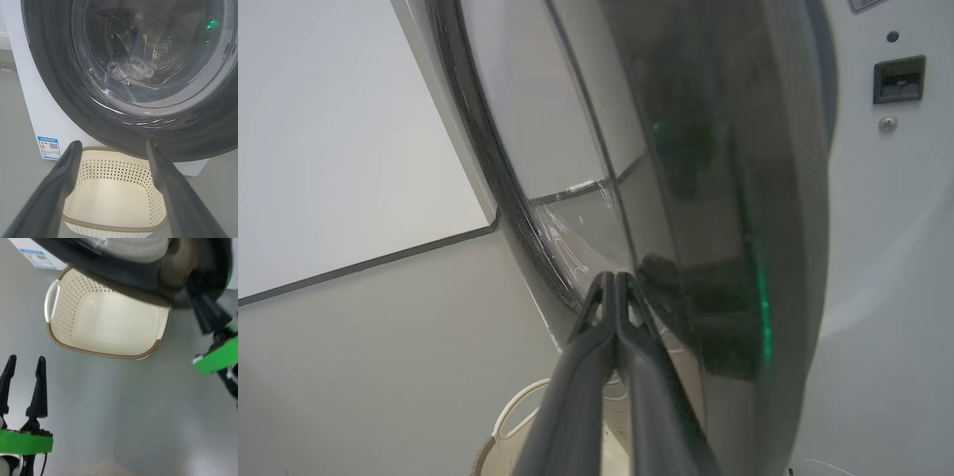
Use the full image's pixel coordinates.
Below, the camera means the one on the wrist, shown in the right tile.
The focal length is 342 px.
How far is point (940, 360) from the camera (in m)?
0.184
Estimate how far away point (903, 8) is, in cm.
14.2
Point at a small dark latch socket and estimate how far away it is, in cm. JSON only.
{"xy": [900, 77], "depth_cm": 15.4}
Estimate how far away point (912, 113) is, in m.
0.157
